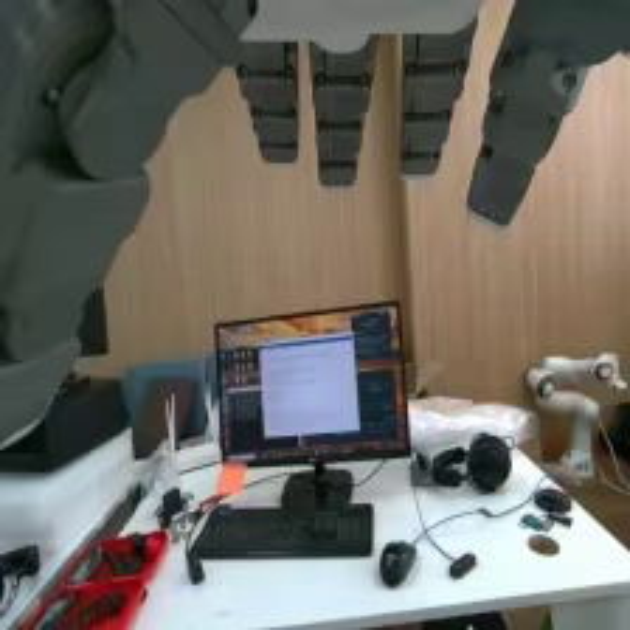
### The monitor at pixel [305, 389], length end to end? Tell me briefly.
Maybe 515mm.

